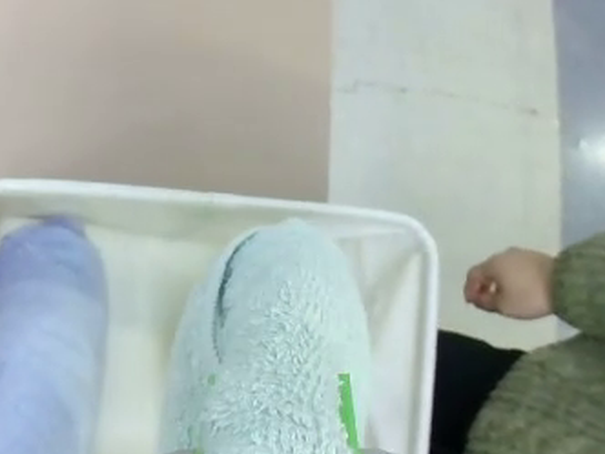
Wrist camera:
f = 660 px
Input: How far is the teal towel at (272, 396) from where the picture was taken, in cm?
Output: 11 cm
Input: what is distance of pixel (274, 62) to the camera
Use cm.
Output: 51 cm
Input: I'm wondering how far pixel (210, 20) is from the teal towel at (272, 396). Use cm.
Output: 44 cm
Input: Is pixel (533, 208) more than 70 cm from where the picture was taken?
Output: Yes
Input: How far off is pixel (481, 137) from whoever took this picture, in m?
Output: 1.63 m
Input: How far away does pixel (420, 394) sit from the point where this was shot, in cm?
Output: 39 cm
